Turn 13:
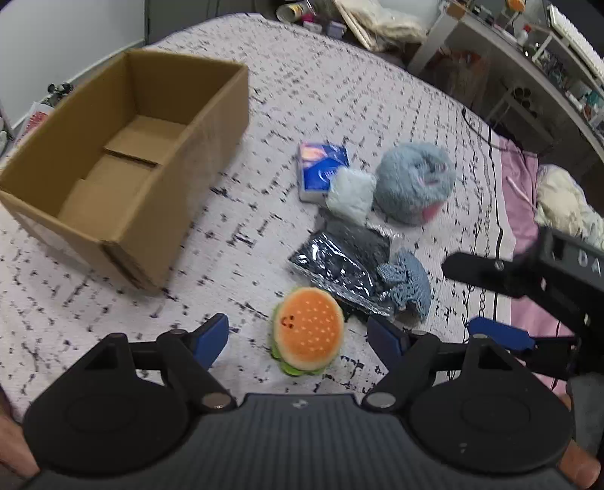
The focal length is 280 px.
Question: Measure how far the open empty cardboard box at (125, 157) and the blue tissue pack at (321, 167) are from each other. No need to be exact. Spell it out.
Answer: Two hundred two millimetres

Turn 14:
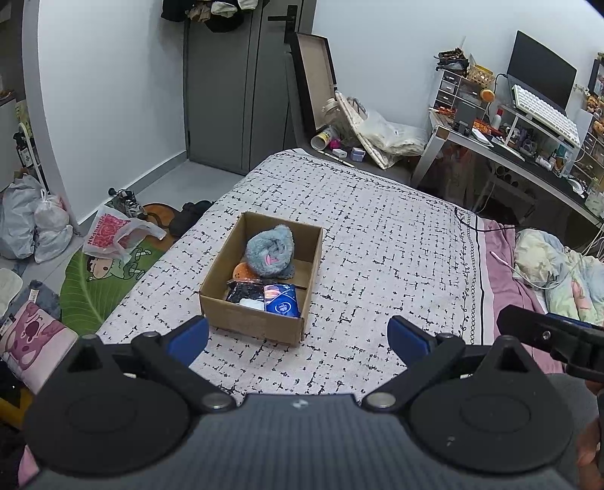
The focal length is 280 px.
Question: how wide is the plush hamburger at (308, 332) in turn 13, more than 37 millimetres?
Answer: Yes

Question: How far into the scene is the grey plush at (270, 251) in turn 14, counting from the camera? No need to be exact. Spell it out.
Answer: Four hundred fifty-five millimetres

